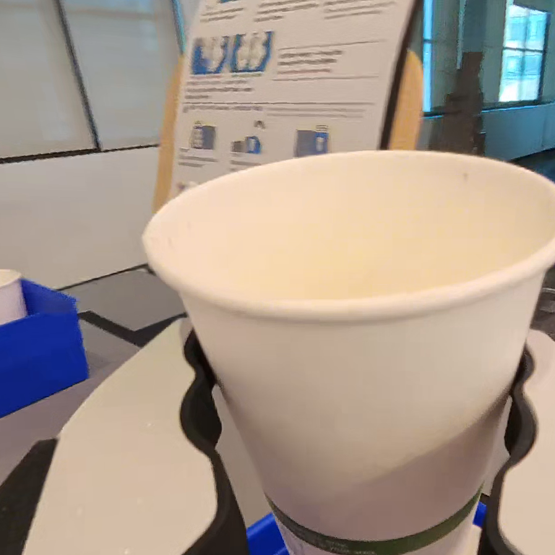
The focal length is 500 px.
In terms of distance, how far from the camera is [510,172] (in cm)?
11.4

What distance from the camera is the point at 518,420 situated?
8.4 centimetres

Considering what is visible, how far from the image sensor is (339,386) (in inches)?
3.24

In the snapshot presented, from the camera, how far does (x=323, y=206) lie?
14.8cm

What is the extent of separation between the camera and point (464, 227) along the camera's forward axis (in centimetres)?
12.7

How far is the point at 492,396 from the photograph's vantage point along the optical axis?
0.090 metres
